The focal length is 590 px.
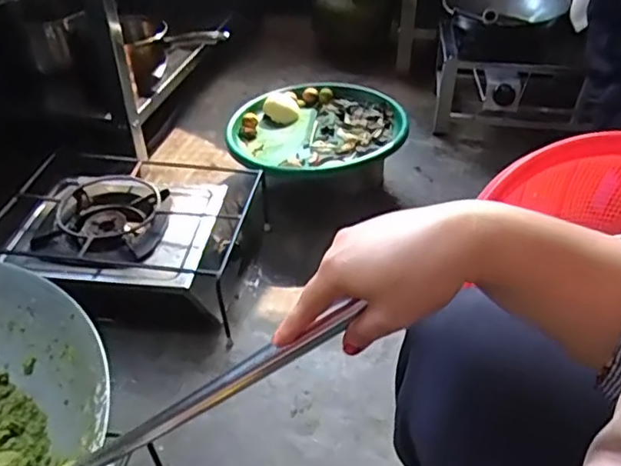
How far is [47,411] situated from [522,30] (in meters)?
1.215

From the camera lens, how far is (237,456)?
0.812 metres

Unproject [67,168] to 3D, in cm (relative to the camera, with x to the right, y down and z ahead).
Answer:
(-46.0, -12.1, 112.9)

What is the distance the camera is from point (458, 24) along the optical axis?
1433mm

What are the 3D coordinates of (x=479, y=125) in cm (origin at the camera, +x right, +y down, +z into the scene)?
(43.4, -27.5, 148.6)

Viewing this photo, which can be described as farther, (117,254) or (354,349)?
(117,254)

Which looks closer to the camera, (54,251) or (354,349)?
(354,349)

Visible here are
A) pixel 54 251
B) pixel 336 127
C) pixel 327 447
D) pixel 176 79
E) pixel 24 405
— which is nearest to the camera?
pixel 24 405

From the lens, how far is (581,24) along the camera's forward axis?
1.196m

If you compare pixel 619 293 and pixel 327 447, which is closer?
pixel 619 293

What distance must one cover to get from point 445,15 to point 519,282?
1.253 meters

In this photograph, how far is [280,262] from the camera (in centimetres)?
119.1

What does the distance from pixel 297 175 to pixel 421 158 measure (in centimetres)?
40.0

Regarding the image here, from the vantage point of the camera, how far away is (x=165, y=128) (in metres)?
1.413

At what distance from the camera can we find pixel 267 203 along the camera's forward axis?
3.906ft

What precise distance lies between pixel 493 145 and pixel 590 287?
46.69 inches

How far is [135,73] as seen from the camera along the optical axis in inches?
53.60

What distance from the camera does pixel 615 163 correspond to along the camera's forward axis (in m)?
0.803

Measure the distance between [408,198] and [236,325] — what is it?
516 millimetres

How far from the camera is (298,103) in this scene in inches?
54.11

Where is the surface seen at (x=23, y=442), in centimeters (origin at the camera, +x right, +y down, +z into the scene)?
(-30.3, 22.1, 63.3)

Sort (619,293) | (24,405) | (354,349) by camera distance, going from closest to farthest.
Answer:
(619,293)
(354,349)
(24,405)

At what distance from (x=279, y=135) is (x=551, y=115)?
26.25 inches
